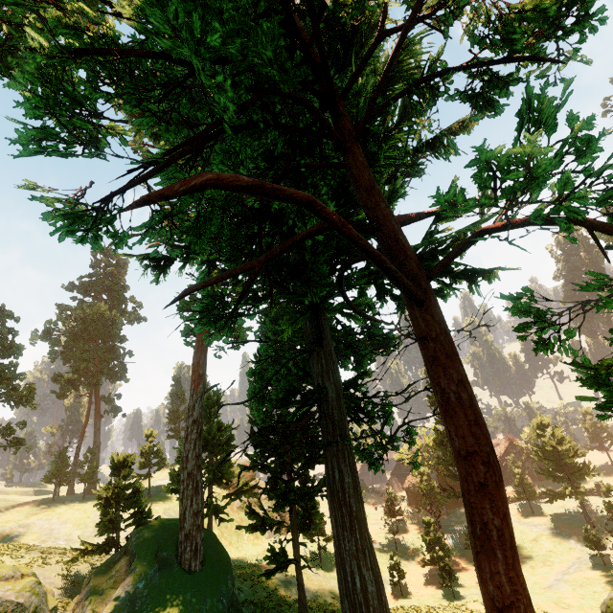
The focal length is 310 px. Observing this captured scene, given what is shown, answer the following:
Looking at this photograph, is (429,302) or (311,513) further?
(311,513)

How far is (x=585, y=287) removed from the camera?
2.43m

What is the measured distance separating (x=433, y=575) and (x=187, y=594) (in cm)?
3179

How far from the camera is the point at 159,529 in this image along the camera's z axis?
2188cm

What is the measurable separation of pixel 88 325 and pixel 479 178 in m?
60.1

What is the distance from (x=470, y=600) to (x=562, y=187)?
3893cm

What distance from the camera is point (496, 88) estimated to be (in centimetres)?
601

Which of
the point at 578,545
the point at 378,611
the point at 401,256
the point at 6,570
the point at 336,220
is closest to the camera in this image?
the point at 336,220

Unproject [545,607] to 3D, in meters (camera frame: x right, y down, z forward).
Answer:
(20.13, 25.37, 25.81)

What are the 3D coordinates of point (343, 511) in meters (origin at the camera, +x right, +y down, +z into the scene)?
(1.42, 7.92, 11.81)

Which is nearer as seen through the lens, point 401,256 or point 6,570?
point 401,256

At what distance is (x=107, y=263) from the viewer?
57.9 metres

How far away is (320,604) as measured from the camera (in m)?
26.9

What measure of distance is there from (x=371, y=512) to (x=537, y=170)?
72.6 meters

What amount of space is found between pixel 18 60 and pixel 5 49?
1.41 ft

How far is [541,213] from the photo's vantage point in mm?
2811

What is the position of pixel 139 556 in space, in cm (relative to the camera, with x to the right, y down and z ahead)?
(-1052, 1571, 1930)

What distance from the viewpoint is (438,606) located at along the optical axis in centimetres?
2716

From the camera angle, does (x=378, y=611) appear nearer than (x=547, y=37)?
No

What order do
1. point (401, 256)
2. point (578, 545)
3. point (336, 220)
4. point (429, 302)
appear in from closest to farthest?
point (336, 220) → point (429, 302) → point (401, 256) → point (578, 545)

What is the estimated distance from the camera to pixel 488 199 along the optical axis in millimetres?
2814

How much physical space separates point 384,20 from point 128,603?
26313 millimetres

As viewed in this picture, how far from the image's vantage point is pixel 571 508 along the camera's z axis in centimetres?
4638
